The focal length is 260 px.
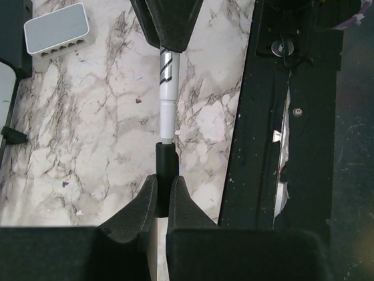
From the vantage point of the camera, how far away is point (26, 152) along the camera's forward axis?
36.7 centimetres

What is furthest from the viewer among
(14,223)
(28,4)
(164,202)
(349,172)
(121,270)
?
(28,4)

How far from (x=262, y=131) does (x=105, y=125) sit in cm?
21.6

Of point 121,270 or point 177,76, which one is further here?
point 177,76

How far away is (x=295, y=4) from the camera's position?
1.209 ft

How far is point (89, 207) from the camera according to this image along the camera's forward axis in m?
0.333

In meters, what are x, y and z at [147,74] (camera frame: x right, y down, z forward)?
(-0.058, -0.097, 0.389)

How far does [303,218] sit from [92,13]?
1.455 feet

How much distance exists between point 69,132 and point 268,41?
0.312m

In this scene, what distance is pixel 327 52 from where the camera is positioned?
1.208 ft

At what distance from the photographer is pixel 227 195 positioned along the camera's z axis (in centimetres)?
32.2

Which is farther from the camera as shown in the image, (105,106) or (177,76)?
(105,106)

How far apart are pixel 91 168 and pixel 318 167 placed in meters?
0.292

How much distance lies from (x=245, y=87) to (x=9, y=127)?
1.095 feet

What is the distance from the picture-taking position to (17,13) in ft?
1.385

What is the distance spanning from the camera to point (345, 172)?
31.5 cm

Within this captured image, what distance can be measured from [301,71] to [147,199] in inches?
13.04

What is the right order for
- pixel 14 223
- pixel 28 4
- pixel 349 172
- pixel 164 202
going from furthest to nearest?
pixel 28 4 > pixel 14 223 > pixel 349 172 > pixel 164 202

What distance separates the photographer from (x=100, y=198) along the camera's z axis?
33.5cm

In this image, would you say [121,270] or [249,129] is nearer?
[121,270]

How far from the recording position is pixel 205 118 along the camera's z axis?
0.358 m

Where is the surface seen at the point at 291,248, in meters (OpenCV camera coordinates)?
(0.013, 0.013, 0.032)

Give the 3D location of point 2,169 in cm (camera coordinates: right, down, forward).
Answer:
(-26.4, 4.1, 36.2)
